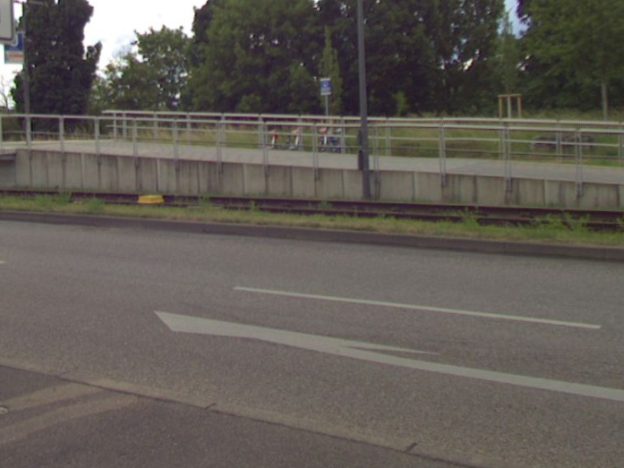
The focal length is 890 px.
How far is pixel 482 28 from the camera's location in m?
46.3

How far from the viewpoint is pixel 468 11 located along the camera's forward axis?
156ft

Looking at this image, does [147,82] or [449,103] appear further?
[449,103]

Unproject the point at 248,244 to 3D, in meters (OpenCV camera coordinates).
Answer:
(-0.80, 0.13, 11.28)

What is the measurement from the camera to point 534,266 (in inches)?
382

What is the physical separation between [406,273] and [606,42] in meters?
24.8

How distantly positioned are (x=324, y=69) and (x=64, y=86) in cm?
2096

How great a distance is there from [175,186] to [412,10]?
1069 inches

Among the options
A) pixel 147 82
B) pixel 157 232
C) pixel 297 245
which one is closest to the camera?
pixel 297 245

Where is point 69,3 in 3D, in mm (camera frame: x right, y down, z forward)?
(-15203, -14135, 54063)

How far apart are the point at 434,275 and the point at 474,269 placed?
0.56 metres

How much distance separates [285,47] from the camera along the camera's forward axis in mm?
43983

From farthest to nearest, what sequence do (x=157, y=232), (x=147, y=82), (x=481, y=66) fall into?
(x=481, y=66) → (x=147, y=82) → (x=157, y=232)

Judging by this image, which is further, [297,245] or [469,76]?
[469,76]

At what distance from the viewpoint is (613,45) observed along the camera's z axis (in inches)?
1242

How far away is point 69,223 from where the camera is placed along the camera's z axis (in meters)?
13.4

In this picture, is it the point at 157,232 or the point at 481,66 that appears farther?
the point at 481,66

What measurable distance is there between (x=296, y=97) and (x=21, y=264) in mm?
33482

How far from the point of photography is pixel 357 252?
419 inches

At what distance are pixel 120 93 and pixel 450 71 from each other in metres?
17.1

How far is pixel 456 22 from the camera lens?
47074mm

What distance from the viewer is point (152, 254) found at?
33.9 feet

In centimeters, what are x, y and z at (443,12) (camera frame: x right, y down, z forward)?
(662, -1102, 4659)
